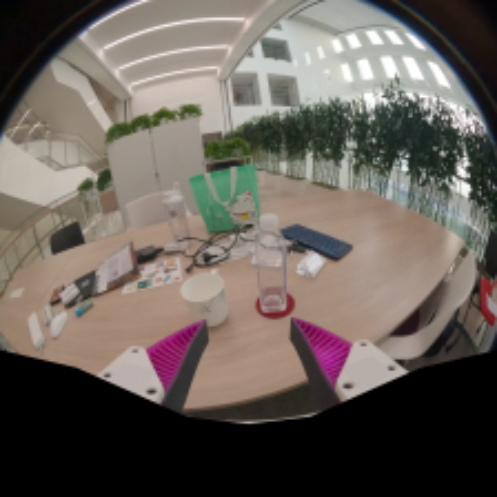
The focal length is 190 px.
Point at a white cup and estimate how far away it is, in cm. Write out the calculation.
Position in the image: (205, 298)
Opposite edges: (196, 276), (219, 322)
Size in pixels = √((219 - 196)² + (322 - 276)²) = 51 px
Actual size ≈ 10.5 cm
Depth = focal length · actual size / size in pixels = 190 · 10.5 / 51 = 39.1 cm
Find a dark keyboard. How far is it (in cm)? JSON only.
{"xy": [316, 242], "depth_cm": 64.6}
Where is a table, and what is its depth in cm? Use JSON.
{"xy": [378, 278], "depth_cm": 45.4}
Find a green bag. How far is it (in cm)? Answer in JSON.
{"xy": [225, 200], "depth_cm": 75.9}
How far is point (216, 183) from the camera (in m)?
0.726
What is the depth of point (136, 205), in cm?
104.0
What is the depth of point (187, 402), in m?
0.229
